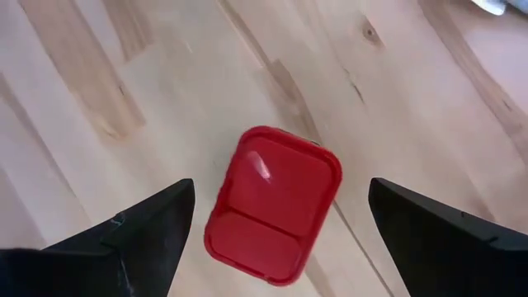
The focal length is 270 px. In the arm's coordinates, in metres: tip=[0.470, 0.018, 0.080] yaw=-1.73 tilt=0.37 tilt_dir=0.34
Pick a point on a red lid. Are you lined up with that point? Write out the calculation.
Red lid: at (283, 176)
Spot straight below the gripper: (290, 190)
Gap right in the image ≈ -0.003 m
Gap up in the image ≈ 0.006 m
Image right, in the arm's axes = (cos(yaw), sin(yaw)) = (cos(-1.73), sin(-1.73)) = (-0.159, -0.987)
Image up, in the arm's axes = (-sin(yaw), cos(yaw)) = (0.987, -0.159)
Move = gap right × image right + gap up × image up = -0.003 × (-0.159, -0.987) + 0.006 × (0.987, -0.159) = (0.006, 0.002) m
New position = tip + move = (0.470, 0.018) + (0.006, 0.002) = (0.476, 0.020) m
Distance to move = √(0.006² + 0.002²) = 0.006 m
Lined up (within 0.02 m)? 0.006 < 0.02, so yes
